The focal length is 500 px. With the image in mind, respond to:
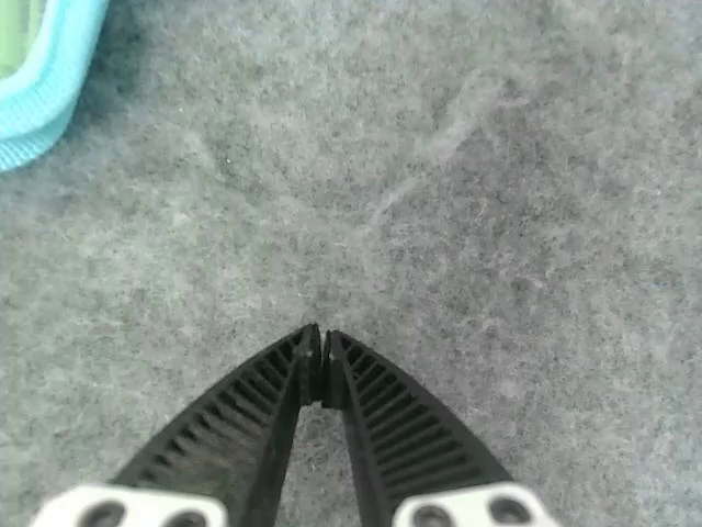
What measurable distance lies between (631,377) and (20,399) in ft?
0.580

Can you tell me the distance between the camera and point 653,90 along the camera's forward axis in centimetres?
16.3

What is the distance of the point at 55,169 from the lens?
0.454 ft

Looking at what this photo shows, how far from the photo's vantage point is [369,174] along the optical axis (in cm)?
15.0

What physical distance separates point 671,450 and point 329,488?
0.352ft

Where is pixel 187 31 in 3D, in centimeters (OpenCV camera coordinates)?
(-4.6, -6.6, 14.6)

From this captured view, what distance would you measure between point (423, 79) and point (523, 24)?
3.8 centimetres

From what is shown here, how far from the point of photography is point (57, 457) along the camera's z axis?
13.3cm

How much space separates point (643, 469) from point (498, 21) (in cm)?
14.7

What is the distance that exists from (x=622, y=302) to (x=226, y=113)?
0.134 m

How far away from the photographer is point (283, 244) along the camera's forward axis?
145 millimetres

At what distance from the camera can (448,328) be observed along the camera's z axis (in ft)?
0.490

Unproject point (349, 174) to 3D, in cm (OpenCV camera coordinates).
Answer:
(0.1, -2.5, 14.9)

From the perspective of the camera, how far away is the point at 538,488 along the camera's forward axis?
0.489 ft

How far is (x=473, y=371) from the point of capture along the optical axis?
0.149m

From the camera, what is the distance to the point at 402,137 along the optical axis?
5.97 inches

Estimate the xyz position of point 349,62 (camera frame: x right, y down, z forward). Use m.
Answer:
(0.001, -0.060, 0.151)

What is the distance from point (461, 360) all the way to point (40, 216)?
126mm
